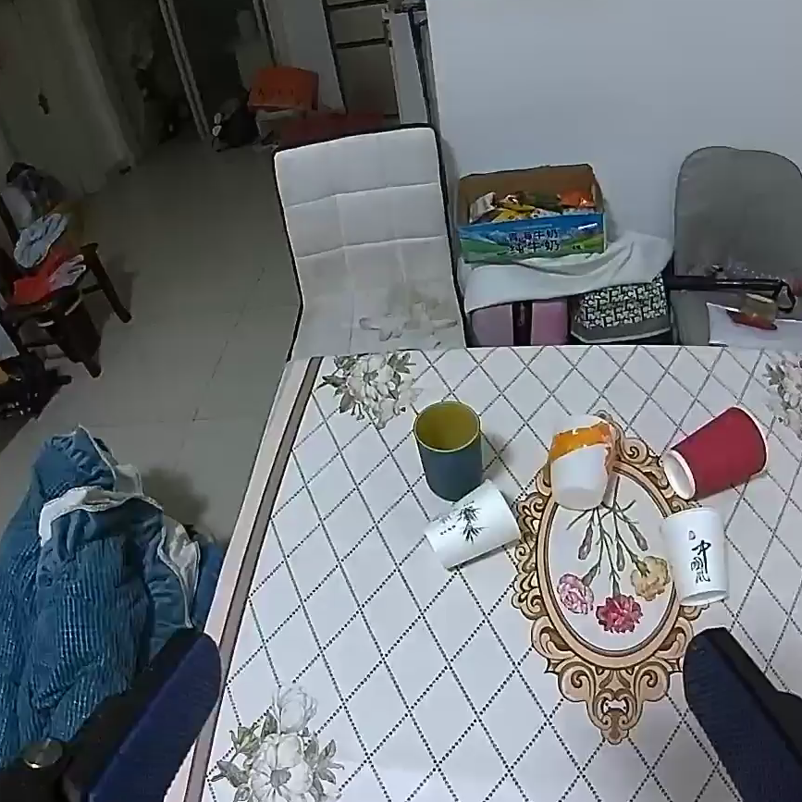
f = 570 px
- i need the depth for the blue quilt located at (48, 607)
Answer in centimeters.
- Roughly 81.6 centimeters.
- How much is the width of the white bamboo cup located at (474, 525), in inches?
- Just about 2.4 inches.
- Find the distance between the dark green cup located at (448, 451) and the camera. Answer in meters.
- The camera is 0.567 meters from the dark green cup located at (448, 451).
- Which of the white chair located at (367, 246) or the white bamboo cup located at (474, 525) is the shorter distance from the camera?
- The white bamboo cup, by the look of it.
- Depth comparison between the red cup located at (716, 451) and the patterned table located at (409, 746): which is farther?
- the red cup
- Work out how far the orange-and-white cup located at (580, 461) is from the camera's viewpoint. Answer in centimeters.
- Looks like 58.8 centimeters.
